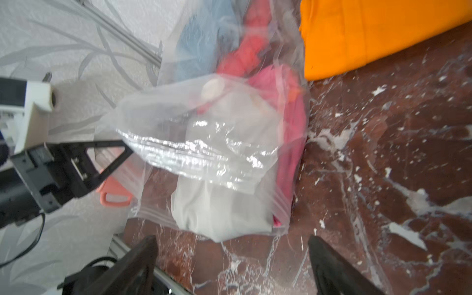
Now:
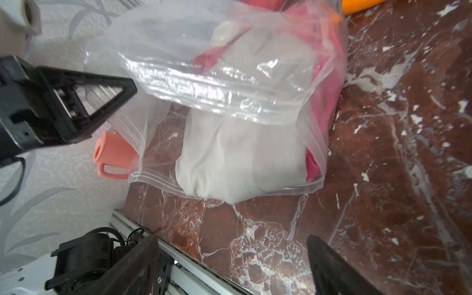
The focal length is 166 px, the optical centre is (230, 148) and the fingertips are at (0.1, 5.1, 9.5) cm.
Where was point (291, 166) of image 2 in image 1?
[260, 217]
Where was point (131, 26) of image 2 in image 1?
[132, 111]
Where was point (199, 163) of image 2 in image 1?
[190, 203]
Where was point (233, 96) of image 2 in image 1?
[210, 168]
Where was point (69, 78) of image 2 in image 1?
[82, 147]
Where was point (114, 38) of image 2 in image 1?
[121, 119]
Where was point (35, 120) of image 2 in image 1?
[57, 189]
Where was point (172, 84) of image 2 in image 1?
[164, 157]
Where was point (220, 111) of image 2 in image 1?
[200, 177]
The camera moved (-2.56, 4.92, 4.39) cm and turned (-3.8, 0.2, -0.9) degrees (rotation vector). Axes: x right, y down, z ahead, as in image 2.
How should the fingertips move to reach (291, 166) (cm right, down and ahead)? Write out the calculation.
In image 1: (260, 217)
Lens distortion: small, but non-square pixels can throw off triangulation
Depth by eye ≈ 16.6 cm
Right of the camera = (x - centre x) × depth / focal length = (291 - 230) × 16.6 / 166 = 6.1 cm
Down from the camera = (y - centre y) × depth / focal length = (166 - 148) × 16.6 / 166 = 1.8 cm
From the fingertips = (right, down, depth) - fingertips = (6.1, 1.8, 16.6) - (0.1, 5.1, 9.5) = (6.0, -3.3, 7.1) cm
Between the fingers? no
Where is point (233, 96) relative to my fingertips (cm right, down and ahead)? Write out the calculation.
In image 1: (210, 168)
Lens distortion: small, but non-square pixels can throw off triangulation
Depth by eye ≈ 14.1 cm
Right of the camera ≈ 0.2 cm
Down from the camera ≈ -4.1 cm
From the fingertips = (right, down, depth) - fingertips = (0.2, -4.1, 14.1) - (0.1, 5.1, 9.5) = (0.1, -9.2, 4.6) cm
Between the fingers? no
